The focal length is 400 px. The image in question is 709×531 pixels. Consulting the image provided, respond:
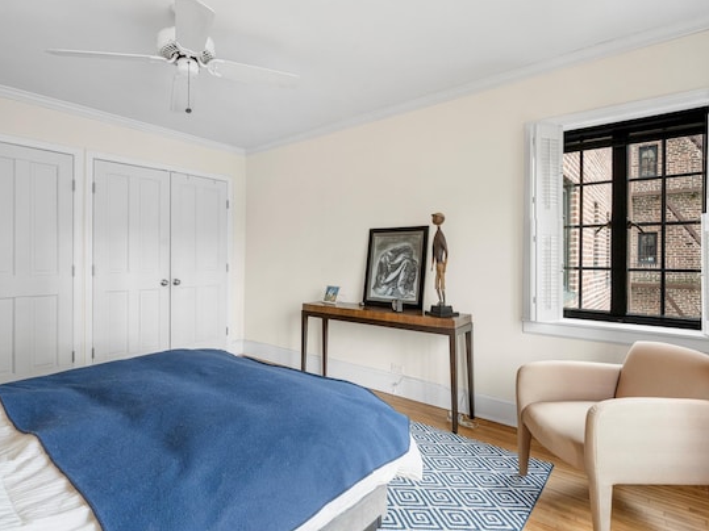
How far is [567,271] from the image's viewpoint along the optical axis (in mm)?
2978

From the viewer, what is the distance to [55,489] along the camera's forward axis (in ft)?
3.16

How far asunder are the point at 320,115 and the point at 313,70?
33.5 inches

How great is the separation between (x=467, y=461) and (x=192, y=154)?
391 cm

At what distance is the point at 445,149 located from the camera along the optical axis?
3.24 metres

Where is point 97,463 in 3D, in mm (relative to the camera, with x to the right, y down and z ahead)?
(-717, 552, 1073)

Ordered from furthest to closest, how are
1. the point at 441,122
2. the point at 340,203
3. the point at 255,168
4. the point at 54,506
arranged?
the point at 255,168 → the point at 340,203 → the point at 441,122 → the point at 54,506

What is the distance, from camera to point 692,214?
8.43 feet

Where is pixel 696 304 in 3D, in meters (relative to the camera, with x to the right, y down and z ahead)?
(2.08, 0.24, 2.57)

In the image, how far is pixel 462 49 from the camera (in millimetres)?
2582

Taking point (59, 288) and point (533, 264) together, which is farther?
point (59, 288)

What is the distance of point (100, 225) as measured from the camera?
3575 mm

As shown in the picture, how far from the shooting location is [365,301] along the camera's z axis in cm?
356

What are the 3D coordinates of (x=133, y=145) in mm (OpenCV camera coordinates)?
(-2180, -1185, 3802)

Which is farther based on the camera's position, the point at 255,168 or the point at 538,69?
the point at 255,168

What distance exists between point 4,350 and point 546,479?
3.94 meters

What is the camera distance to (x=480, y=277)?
308 centimetres

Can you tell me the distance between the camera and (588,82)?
2.66 m

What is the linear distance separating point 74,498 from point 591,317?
302cm

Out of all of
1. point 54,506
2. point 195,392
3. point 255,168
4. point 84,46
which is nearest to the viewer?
point 54,506

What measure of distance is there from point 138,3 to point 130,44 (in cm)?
45

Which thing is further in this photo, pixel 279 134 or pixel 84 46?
pixel 279 134

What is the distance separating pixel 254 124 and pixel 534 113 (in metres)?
2.46
